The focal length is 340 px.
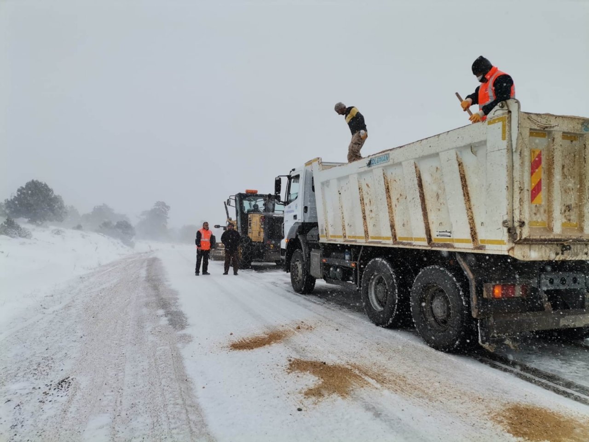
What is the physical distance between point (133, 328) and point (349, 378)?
3.46 m

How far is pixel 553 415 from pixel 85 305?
7356mm

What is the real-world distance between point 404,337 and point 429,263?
1099 millimetres

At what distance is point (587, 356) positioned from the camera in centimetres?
388

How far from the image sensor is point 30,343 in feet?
14.5

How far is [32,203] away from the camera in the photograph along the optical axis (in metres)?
40.1

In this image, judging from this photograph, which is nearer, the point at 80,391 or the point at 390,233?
the point at 80,391

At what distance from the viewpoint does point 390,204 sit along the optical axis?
517cm

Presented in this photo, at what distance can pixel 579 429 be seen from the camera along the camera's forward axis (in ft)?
8.02

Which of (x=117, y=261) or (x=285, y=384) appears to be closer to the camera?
(x=285, y=384)

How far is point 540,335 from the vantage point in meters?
4.67

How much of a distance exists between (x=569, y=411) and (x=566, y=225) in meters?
1.87

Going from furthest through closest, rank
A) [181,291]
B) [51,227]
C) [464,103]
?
[51,227], [181,291], [464,103]

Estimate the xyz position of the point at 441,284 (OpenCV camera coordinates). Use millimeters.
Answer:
(1760, 758, 4059)

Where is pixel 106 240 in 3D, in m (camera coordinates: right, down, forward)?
(-19.59, 1.99, 35.41)

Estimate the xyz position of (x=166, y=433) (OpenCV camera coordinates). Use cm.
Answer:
(-93, 154, 246)

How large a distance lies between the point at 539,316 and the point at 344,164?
12.4 ft

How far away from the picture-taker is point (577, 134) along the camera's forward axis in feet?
11.9

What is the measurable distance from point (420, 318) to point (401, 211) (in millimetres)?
1519

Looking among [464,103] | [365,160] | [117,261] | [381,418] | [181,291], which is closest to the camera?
[381,418]

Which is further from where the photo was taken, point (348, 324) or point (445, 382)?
point (348, 324)

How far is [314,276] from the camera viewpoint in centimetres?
775

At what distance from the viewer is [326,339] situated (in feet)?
15.1
